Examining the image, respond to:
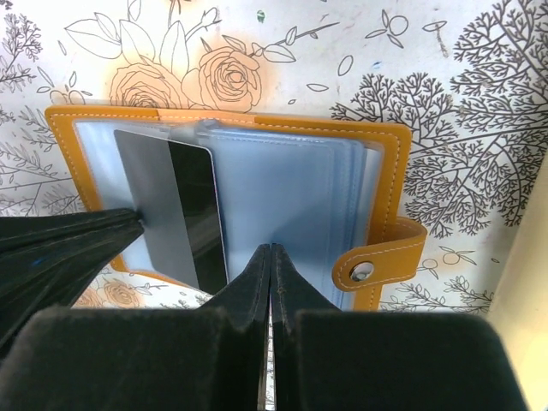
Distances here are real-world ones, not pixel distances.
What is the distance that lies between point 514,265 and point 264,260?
9.1 cm

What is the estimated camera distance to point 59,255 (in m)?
0.137

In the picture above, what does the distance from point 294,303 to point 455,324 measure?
0.176 feet

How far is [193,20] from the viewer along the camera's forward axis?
12.2 centimetres

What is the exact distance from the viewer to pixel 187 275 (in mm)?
184

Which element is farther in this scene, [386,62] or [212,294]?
[212,294]

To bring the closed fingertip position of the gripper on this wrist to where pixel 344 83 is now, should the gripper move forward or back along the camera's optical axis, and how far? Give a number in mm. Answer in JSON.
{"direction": "back", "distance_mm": 29}

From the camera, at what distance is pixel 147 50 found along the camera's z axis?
133mm

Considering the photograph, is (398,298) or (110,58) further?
(398,298)

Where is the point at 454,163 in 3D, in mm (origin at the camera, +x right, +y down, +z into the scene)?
(67, -17, 124)

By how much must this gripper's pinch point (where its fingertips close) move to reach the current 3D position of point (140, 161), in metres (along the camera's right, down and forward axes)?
(-0.060, -0.041, 0.004)

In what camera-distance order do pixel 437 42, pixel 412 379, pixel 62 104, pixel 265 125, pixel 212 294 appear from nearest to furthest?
pixel 412 379, pixel 437 42, pixel 265 125, pixel 62 104, pixel 212 294

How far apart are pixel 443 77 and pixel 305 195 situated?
6.4 cm

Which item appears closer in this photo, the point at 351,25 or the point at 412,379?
the point at 412,379

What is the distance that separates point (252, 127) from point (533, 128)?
0.099 metres

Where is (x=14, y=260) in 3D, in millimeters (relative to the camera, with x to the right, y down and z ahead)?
(-98, 20, 125)

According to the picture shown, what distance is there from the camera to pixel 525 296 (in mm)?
118

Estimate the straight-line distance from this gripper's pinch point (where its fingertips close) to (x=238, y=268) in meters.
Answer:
0.028

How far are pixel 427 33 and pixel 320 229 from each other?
8.1 cm

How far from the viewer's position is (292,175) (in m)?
0.135

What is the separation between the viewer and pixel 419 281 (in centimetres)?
15.7

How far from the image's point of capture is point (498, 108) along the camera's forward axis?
0.365 feet

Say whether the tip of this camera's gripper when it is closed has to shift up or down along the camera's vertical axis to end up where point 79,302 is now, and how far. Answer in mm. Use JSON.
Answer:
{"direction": "down", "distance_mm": 51}

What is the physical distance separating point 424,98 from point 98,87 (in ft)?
0.442

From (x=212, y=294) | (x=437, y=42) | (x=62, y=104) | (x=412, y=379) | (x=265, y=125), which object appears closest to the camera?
(x=412, y=379)

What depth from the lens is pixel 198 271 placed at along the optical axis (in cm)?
17.9

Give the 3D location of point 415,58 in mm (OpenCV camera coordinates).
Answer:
(47, -50, 110)
